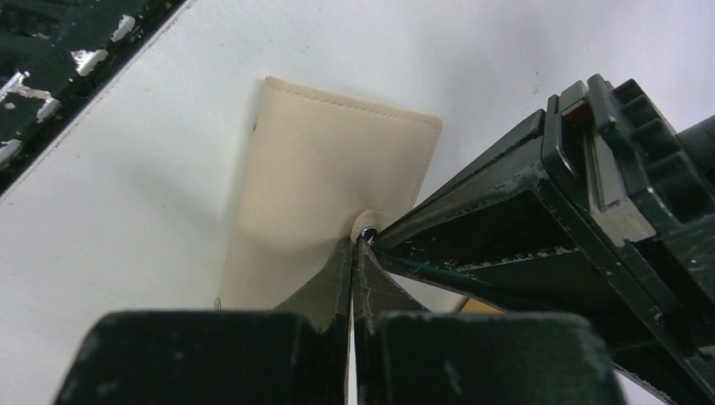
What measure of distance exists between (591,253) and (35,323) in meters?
0.167

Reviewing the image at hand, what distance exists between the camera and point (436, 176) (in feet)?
0.617

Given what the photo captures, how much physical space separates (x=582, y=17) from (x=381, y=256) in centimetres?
17.3

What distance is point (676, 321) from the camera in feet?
0.282

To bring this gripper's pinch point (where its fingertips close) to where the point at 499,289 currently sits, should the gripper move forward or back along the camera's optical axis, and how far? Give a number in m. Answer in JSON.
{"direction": "back", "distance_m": 0.025}

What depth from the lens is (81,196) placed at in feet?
0.360

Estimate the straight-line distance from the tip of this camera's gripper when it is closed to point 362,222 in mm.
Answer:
12

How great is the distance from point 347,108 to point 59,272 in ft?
0.367

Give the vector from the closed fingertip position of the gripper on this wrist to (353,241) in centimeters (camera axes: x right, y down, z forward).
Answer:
(0.1, -0.1, 0.0)

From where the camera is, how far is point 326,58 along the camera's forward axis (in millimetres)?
132

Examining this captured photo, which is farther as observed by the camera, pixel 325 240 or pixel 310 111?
pixel 325 240

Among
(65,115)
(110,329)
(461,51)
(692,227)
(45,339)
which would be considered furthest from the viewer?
(461,51)

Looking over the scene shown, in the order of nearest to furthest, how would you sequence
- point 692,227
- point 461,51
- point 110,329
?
point 110,329
point 692,227
point 461,51

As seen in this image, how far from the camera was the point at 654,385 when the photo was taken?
10.2 cm

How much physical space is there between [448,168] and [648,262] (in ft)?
0.373

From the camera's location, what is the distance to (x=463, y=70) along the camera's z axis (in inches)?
6.59

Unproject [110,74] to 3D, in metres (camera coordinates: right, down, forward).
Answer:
(-0.069, -0.036, 0.102)

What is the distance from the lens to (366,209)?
0.160m

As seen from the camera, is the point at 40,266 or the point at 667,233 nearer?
the point at 667,233

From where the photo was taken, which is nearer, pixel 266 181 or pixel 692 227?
pixel 692 227

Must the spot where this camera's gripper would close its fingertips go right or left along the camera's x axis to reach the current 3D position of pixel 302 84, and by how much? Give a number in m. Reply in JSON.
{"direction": "left", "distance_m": 0.018}

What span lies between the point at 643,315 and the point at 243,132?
0.128 m

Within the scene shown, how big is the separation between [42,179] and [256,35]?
7.6cm

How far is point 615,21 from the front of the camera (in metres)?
0.212

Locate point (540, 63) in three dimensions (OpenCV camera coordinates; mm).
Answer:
(99, -75, 193)

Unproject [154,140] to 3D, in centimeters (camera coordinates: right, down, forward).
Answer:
(-6.3, -2.0, 11.4)

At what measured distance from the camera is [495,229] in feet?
0.365
